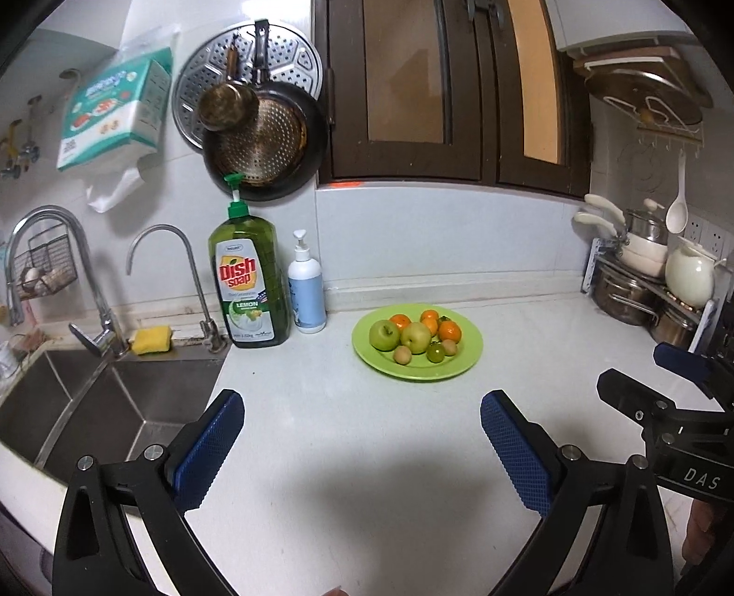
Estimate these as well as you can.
Camera distance of point (394,77)? -> 483 millimeters.
Find the real distance, not the image one, between point (460,203) and point (130,223). -> 697 millimeters.
For this image, determine the depth of point (510,126). -> 531 millimeters.
the depth at point (130,223)? -> 445 millimeters.
camera to point (478,434) distance pls -> 303 millimeters.
Could you estimate how far point (456,406) is from the camera? -> 350 millimeters.
Point (460,203) closer than point (415,550)? -> No.
What's the spatial distance between point (415,550) and point (510,126)? -> 780 millimeters.
